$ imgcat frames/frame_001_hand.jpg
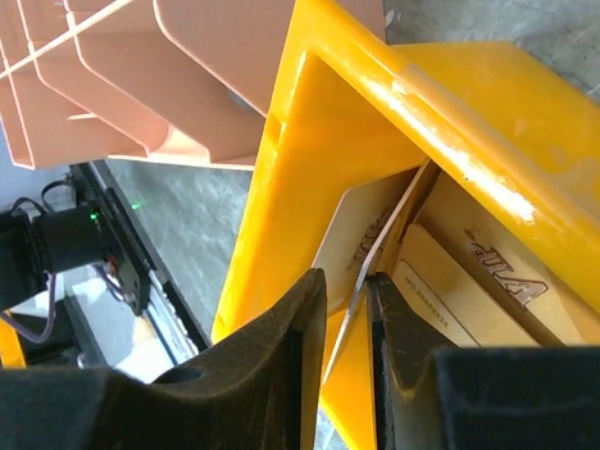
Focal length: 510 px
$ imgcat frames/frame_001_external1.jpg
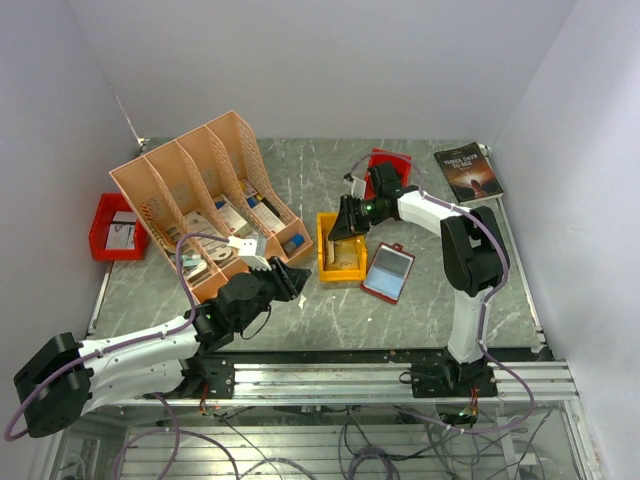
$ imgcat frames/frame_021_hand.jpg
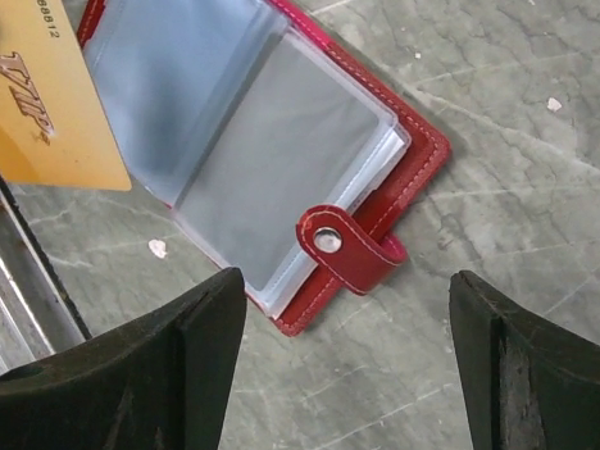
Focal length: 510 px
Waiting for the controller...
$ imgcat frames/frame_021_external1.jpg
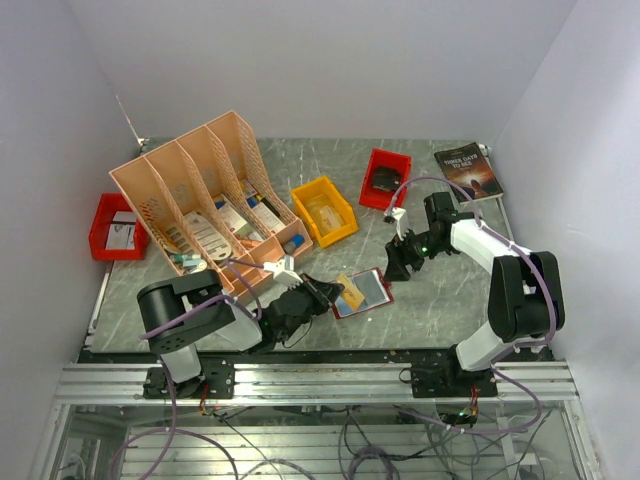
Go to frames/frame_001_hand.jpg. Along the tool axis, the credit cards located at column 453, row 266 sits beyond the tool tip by 1.8 centimeters.
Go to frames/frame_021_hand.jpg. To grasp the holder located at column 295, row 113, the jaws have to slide left.
